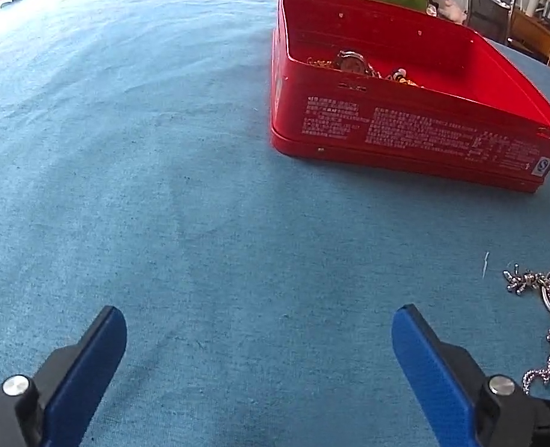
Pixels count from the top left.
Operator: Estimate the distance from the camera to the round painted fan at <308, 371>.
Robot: I can't find the round painted fan in this picture.
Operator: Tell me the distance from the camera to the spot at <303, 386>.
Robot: 148 millimeters
